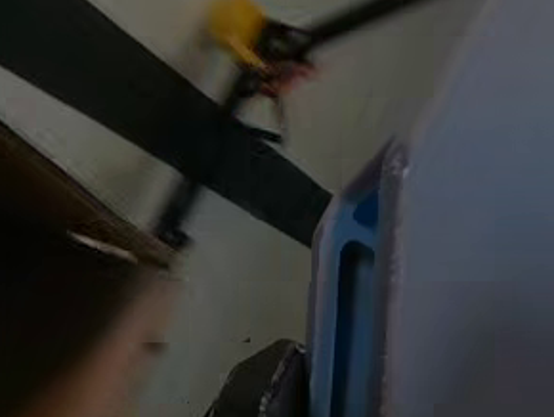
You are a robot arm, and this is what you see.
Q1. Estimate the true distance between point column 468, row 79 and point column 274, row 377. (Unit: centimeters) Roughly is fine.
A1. 4

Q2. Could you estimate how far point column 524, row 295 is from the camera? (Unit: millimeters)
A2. 77

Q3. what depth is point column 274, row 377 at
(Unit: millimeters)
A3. 86

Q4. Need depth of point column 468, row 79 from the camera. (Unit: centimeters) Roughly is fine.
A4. 8

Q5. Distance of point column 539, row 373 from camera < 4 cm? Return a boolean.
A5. false

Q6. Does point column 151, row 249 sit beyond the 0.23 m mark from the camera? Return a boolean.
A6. true

